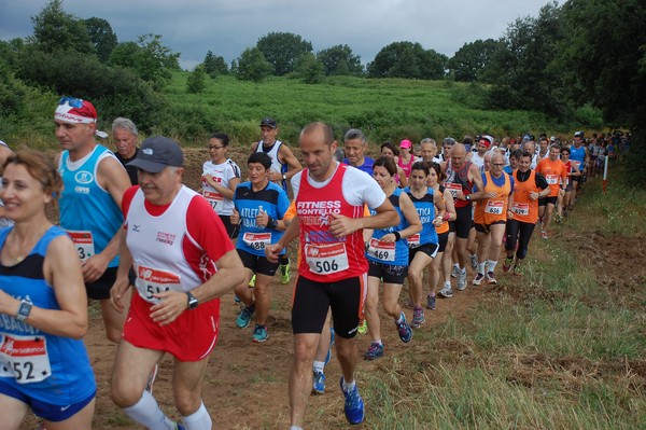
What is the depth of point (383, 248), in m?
6.922
